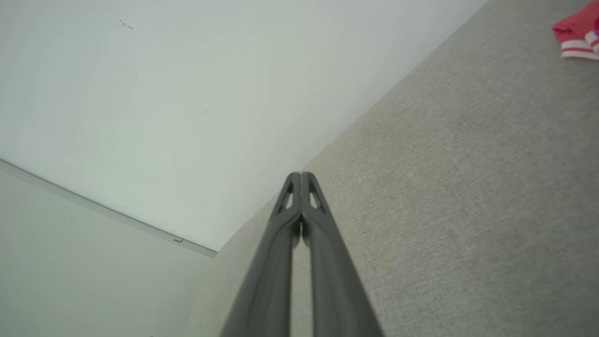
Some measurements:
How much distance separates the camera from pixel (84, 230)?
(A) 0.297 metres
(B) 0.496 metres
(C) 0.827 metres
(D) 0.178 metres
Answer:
C
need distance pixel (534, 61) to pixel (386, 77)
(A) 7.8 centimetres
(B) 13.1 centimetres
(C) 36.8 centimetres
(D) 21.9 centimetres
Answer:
C
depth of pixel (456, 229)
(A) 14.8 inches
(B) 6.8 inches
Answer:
B
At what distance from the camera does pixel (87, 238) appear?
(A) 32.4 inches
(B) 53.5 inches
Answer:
A
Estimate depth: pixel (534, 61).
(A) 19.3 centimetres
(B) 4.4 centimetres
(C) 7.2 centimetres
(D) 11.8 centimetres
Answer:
A
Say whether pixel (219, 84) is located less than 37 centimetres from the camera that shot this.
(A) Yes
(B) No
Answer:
B
